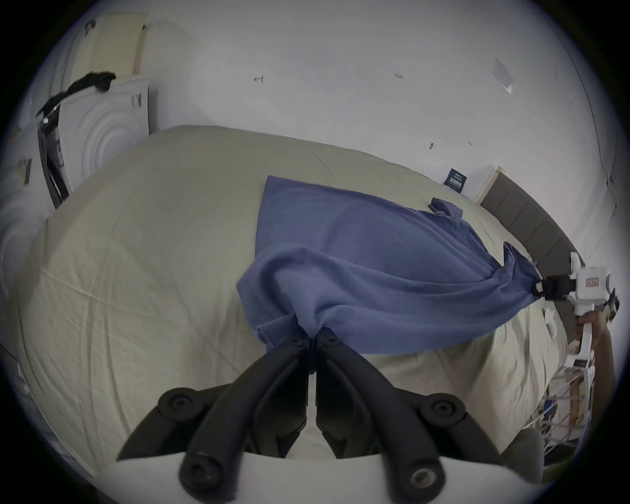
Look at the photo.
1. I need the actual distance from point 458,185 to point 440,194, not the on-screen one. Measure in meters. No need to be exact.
0.56 m
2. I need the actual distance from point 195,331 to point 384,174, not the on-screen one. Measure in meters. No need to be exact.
0.70 m
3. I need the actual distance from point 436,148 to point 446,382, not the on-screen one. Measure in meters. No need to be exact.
1.15 m
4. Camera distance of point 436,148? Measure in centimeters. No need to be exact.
82 cm
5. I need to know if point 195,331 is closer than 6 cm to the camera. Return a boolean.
False
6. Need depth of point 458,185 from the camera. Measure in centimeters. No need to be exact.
96 cm
